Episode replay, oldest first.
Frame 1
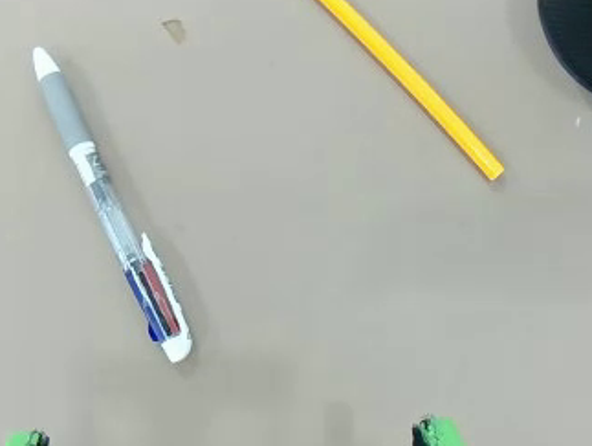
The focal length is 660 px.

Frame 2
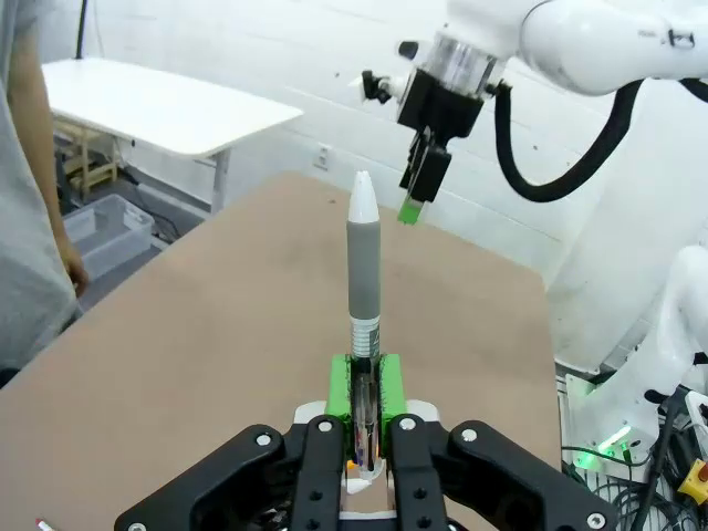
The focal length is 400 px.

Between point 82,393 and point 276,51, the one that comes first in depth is point 82,393.
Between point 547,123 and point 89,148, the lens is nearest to point 547,123.
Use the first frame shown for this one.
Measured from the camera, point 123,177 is 26.0 cm away.
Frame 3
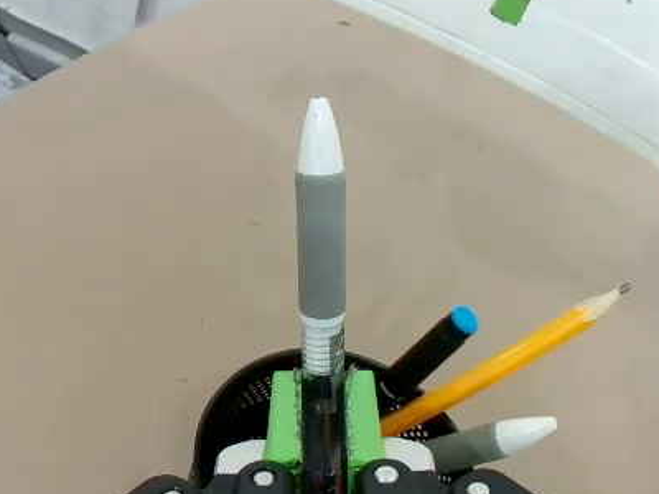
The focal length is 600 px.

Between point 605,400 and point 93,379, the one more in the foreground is point 93,379.
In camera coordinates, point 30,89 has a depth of 39.1 cm.
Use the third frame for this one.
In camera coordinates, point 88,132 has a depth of 37.6 cm.
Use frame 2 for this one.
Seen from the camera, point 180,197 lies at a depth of 209.0 cm.
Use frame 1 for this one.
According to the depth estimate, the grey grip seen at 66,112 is 25.9 cm from the camera.
